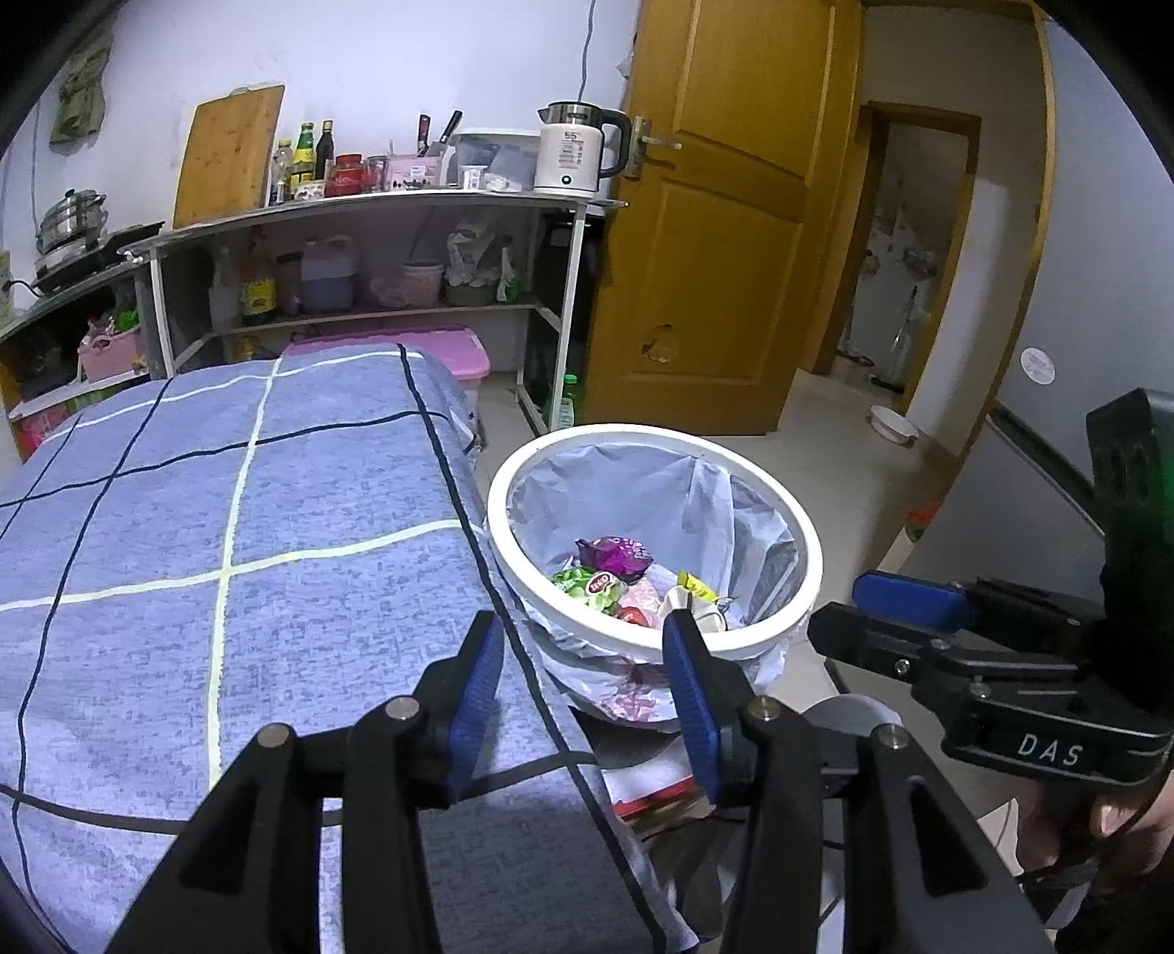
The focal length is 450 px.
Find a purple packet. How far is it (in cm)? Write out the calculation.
Location: (613, 552)
Endpoints: (578, 540), (647, 567)
Apparent size = √((647 - 578)² + (567 - 540)²) = 74 px
Actual size ≈ 6.3 cm
Depth = focal length × actual size / apparent size = 450 × 6.3 / 74 = 38.3 cm
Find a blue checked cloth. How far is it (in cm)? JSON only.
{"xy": [243, 529], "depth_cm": 23.4}
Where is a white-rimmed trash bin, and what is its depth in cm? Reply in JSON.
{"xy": [793, 529], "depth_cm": 32.6}
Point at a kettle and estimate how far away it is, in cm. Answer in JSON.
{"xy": [580, 151], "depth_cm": 74.4}
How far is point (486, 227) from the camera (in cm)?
96.8
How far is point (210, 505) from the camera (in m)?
0.244
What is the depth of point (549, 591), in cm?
24.0
